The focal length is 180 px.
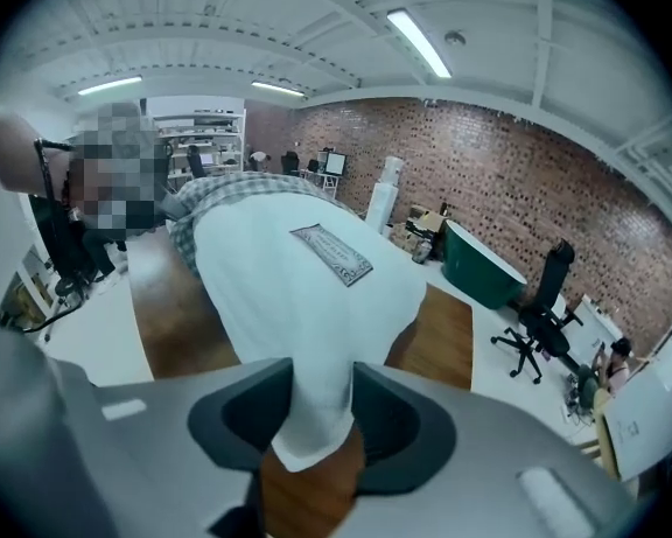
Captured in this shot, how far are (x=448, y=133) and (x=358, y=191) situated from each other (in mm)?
1925

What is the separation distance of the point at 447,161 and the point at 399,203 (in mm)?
1039

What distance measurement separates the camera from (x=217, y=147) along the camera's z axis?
2.797m

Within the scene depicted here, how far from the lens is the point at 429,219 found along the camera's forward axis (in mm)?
2336

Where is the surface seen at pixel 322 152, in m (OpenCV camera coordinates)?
(-0.261, -2.441, 3.324)

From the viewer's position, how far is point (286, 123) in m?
4.293

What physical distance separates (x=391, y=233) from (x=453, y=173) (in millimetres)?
1350

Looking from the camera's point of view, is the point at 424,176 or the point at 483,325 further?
the point at 424,176

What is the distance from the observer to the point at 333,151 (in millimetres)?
3530

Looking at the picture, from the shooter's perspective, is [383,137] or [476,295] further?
[383,137]

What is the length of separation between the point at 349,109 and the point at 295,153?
5.128 ft

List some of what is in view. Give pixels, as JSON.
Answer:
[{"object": "label", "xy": [335, 253]}]

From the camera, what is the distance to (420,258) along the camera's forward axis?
2.377m

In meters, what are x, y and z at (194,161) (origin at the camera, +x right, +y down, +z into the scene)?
(-2.125, -1.646, 1.986)

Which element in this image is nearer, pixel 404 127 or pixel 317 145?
pixel 404 127

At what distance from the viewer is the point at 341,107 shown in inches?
121.45

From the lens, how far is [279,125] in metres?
4.538

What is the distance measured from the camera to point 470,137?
1860 mm
